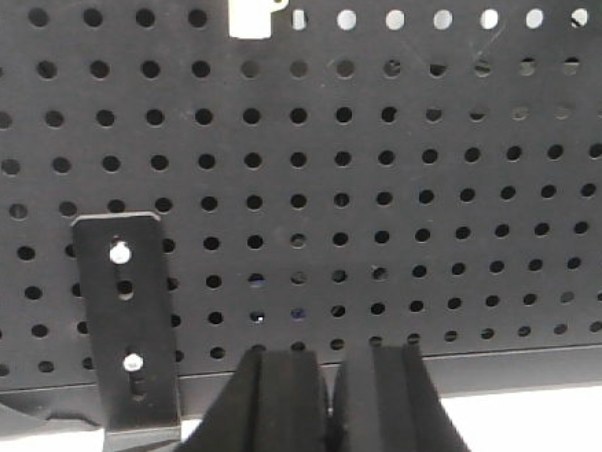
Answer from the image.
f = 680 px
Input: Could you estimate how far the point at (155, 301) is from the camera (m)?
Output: 0.252
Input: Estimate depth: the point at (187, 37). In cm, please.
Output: 21.7
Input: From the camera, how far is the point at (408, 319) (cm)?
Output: 27.2
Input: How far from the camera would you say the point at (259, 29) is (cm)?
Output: 20.3
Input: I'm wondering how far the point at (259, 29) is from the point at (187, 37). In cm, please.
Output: 2.8
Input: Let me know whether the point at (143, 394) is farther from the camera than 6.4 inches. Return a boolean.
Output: True
